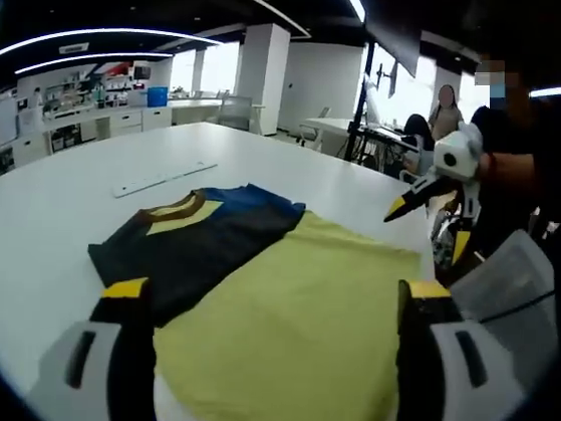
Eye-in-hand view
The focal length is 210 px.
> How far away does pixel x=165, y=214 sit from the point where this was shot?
Approx. 0.317 meters.
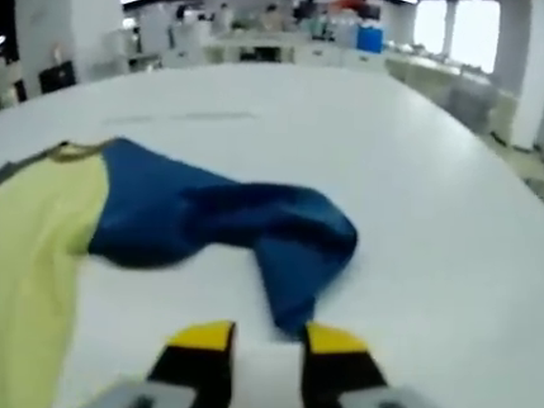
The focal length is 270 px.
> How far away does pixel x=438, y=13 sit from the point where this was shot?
Approx. 3.937 meters.
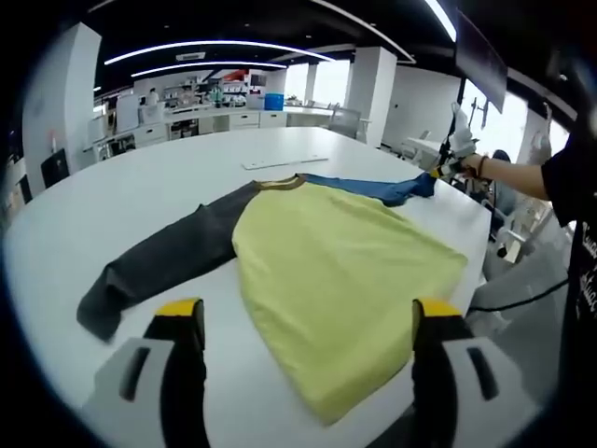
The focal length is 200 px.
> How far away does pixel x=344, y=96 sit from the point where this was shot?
Approx. 4.710 meters.
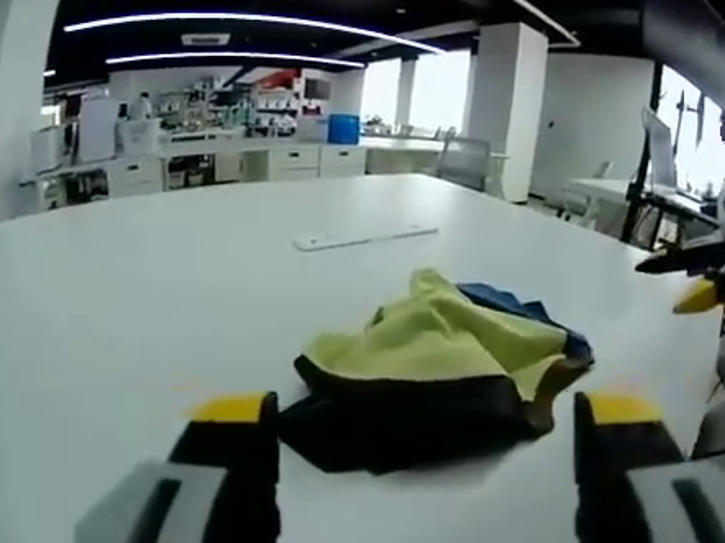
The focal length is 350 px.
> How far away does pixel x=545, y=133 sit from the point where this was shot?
Approx. 4.661 meters.
